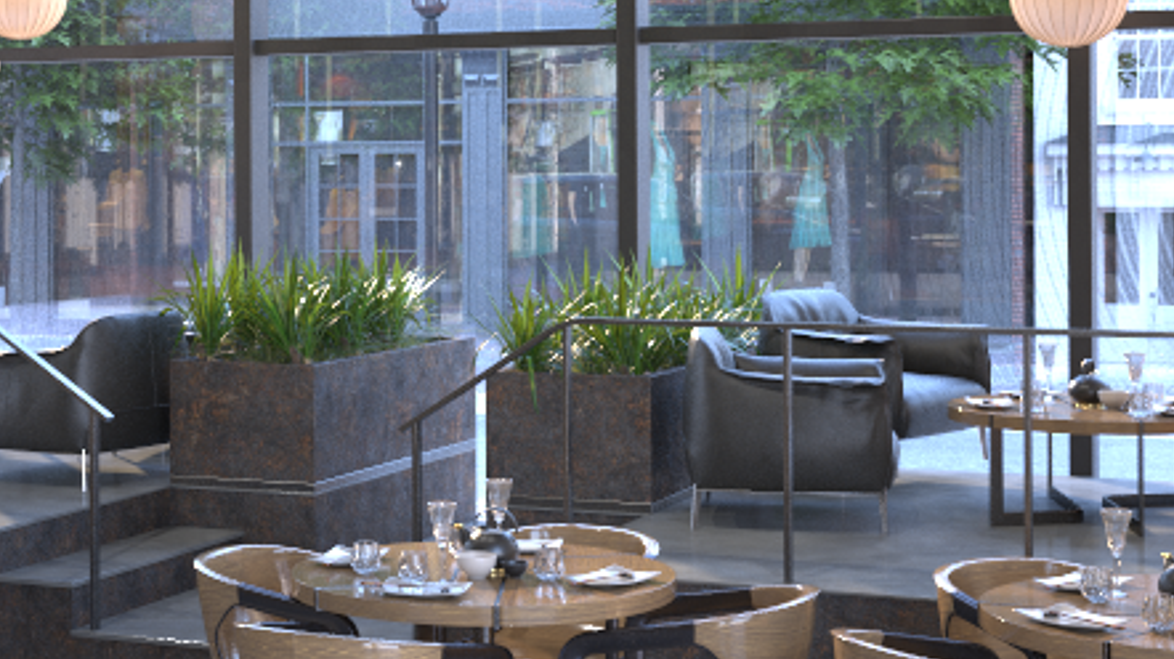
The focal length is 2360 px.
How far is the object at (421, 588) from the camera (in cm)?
638.8
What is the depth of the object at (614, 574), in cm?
651.7
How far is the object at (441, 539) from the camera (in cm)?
650.6
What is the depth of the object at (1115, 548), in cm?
629.3
